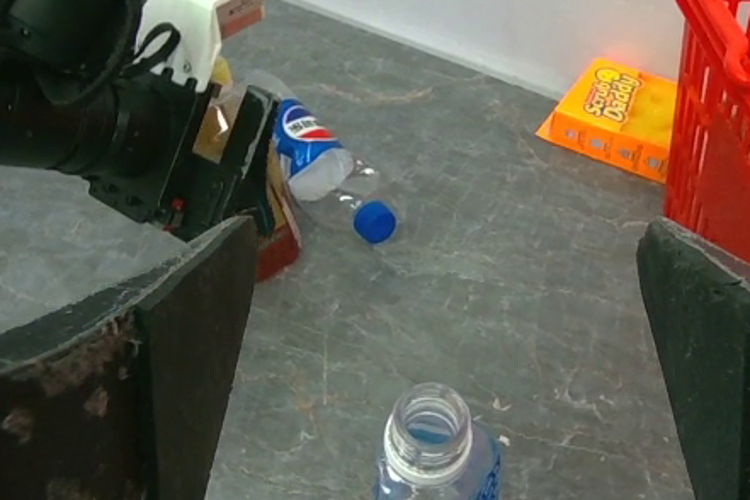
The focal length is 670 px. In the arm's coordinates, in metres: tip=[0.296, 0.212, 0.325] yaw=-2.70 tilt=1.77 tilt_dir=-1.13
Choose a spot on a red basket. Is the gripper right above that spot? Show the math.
Red basket: at (749, 187)
Spot straight below the gripper: (451, 489)
Error right in the picture ≈ 0.161 m
Error up in the picture ≈ 0.157 m
Picture right, in the arm's axes = (cos(yaw), sin(yaw)) = (cos(-2.70), sin(-2.70)) = (-0.904, -0.427)
Picture up, in the arm's axes = (-sin(yaw), cos(yaw)) = (0.427, -0.904)
Move = error right × picture right + error up × picture up = 0.161 × (-0.904, -0.427) + 0.157 × (0.427, -0.904) = (-0.079, -0.211) m
New position = tip + move = (0.296, 0.212) + (-0.079, -0.211) = (0.217, 0.001) m
Distance to move = √((-0.079)² + (-0.211)²) = 0.225 m
Lined up (within 0.02 m)? 0.225 ≥ 0.02, so no
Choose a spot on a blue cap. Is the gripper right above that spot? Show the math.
Blue cap: at (375, 220)
Spot straight below the gripper: (451, 489)
Error right in the picture ≈ -0.058 m
Error up in the picture ≈ 0.265 m
Picture right, in the arm's axes = (cos(yaw), sin(yaw)) = (cos(-2.70), sin(-2.70)) = (-0.904, -0.427)
Picture up, in the arm's axes = (-sin(yaw), cos(yaw)) = (0.427, -0.904)
Move = error right × picture right + error up × picture up = -0.058 × (-0.904, -0.427) + 0.265 × (0.427, -0.904) = (0.166, -0.215) m
New position = tip + move = (0.296, 0.212) + (0.166, -0.215) = (0.462, -0.003) m
Distance to move = √(0.166² + (-0.215)²) = 0.272 m
Lined up (within 0.02 m)? 0.272 ≥ 0.02, so no
